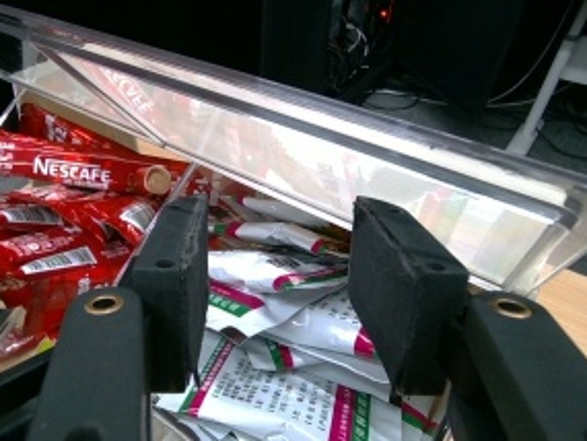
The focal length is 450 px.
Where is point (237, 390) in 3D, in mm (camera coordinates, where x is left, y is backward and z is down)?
(20, -159, 61)

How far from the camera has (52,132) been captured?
0.776 ft

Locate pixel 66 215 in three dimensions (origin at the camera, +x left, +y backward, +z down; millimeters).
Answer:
(98, -184, -2)

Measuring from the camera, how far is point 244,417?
0.15m

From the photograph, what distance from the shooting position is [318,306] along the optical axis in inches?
6.72

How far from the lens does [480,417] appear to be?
0.227 ft

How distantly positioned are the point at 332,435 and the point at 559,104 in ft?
6.93

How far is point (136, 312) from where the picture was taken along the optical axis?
0.07 m

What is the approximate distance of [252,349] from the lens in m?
0.17

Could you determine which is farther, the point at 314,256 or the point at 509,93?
the point at 509,93

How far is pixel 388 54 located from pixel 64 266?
6.469 ft

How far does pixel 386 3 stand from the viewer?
1785 millimetres

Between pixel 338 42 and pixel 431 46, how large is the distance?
1.178 feet

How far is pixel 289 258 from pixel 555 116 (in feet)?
6.68

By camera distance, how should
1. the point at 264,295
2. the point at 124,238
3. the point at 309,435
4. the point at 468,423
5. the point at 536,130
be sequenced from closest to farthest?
1. the point at 468,423
2. the point at 309,435
3. the point at 264,295
4. the point at 124,238
5. the point at 536,130

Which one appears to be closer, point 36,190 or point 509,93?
point 36,190

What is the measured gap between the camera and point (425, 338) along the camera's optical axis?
0.08 metres

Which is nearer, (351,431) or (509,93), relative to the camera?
(351,431)

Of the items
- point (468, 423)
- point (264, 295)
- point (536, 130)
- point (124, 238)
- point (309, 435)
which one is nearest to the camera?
point (468, 423)

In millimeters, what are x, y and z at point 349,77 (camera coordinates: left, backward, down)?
(-218, -1818, -572)

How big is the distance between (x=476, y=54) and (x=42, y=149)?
158.3cm

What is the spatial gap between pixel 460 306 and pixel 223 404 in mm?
104

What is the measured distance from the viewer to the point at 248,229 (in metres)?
0.20
